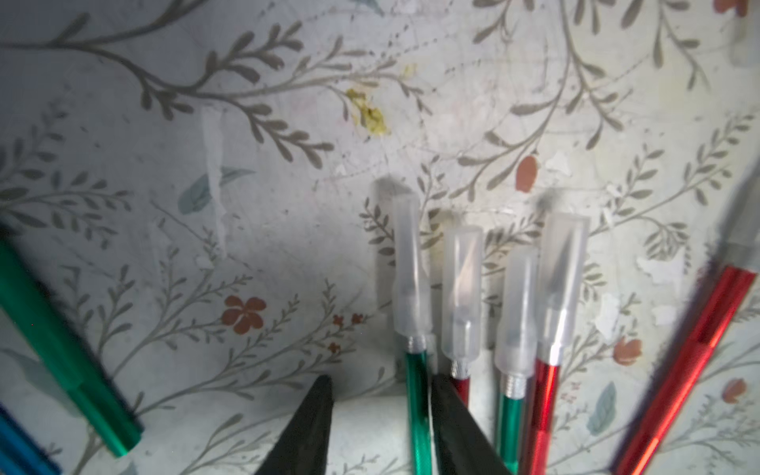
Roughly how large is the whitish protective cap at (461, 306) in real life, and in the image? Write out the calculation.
Actual span ≈ 4.4 cm
Edge pixels: (461, 360), (463, 226)
Apparent span = √((463 - 461)² + (360 - 226)²) = 134 px
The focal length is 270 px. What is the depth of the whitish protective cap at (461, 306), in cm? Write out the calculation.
Depth = focal length × actual span / apparent span = 270 × 4.4 / 134 = 8.9 cm
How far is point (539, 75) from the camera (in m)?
0.080
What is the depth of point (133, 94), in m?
0.073
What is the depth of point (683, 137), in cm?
8.8
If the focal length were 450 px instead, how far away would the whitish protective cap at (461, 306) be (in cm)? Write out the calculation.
Depth = focal length × actual span / apparent span = 450 × 4.4 / 134 = 14.8 cm
